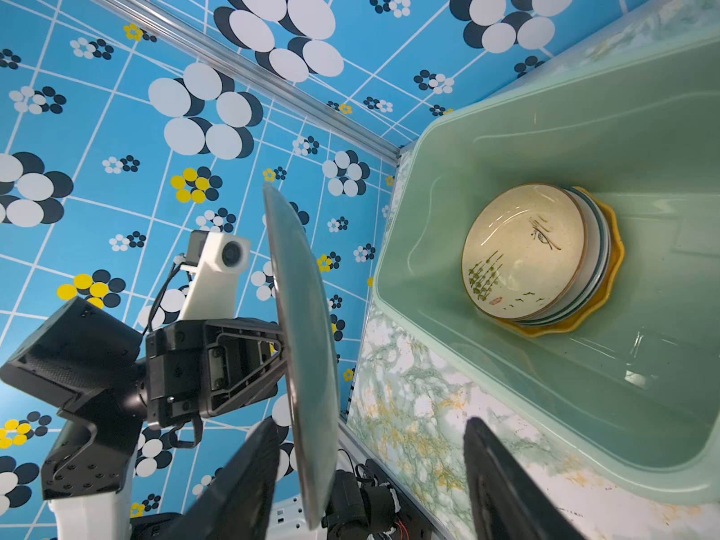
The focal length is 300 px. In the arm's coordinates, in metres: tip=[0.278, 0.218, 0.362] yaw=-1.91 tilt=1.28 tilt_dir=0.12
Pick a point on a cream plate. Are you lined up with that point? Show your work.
Cream plate: at (520, 252)
Where the gripper would land if lowered straight down: (594, 453)
Offset right in the picture ≈ -0.071 m
Offset up in the picture ≈ 0.228 m
Picture right, in the arm's axes = (cos(yaw), sin(yaw)) = (cos(-1.91), sin(-1.91)) = (-0.333, -0.943)
Picture up, in the arm's axes = (-sin(yaw), cos(yaw)) = (0.943, -0.333)
Move = offset right * picture right + offset up * picture up = -0.071 * (-0.333, -0.943) + 0.228 * (0.943, -0.333) = (0.239, -0.009) m
Target = tip + move = (0.278, 0.218) + (0.239, -0.009) = (0.517, 0.209) m
Length of the move = sqrt(0.239^2 + (-0.009)^2) = 0.239 m
Lined up (within 0.02 m)? 0.239 >= 0.02, so no
